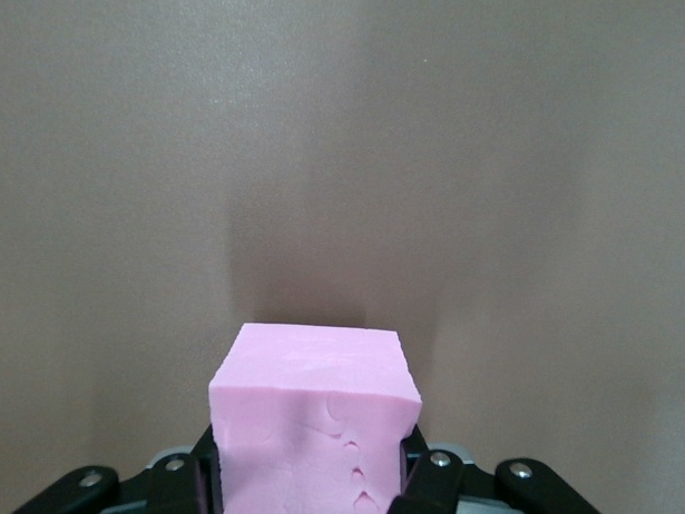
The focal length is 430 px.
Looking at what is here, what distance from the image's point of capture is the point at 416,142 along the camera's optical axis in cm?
17.8

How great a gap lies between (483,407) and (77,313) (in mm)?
185

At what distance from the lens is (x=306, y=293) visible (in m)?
0.186

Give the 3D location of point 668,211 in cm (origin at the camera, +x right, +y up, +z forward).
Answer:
(14.1, 2.0, 18.4)

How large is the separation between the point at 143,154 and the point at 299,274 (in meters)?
0.080

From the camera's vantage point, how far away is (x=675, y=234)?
18.6cm

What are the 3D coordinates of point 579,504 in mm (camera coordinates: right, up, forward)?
(52, -55, 93)

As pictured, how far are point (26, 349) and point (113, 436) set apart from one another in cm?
5.3

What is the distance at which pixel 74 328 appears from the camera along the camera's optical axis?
184 mm

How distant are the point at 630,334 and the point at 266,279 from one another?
0.543ft

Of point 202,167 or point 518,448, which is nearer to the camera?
point 202,167

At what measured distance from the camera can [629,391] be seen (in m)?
0.197

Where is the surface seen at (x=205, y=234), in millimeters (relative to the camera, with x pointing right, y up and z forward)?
(-57, 10, 181)

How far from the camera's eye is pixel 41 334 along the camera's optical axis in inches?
7.25

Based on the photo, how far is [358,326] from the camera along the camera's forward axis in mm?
189

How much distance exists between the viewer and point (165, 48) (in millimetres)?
169

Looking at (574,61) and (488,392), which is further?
(488,392)

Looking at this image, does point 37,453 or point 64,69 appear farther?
point 37,453

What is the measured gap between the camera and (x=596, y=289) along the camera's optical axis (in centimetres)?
18.9

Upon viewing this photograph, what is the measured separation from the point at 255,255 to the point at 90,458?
0.397 ft

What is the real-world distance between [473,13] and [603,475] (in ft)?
0.714
